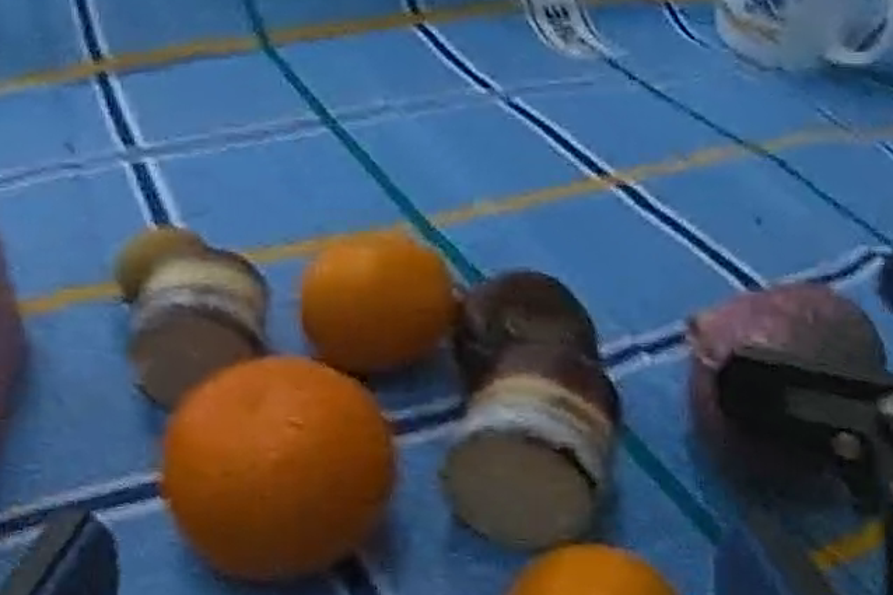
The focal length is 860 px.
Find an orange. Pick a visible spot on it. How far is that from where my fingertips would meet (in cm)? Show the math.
Where the fingertips would meet: pixel (410, 515), depth ≈ 13.1 cm
Orange: pixel (277, 475), depth ≈ 15.4 cm
Ahead = object depth − fingertip depth = 15.4 − 13.1 = 2.3 cm
Right of the fingertips ≈ -2.4 cm
Down from the fingertips ≈ -0.1 cm
Distance = √(ahead² + right² + down²) = √(2.3² + (-2.4)² + (-0.1)²) = 3.3 cm
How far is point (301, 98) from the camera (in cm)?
34.4
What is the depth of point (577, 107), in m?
0.353
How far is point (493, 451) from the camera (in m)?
0.167
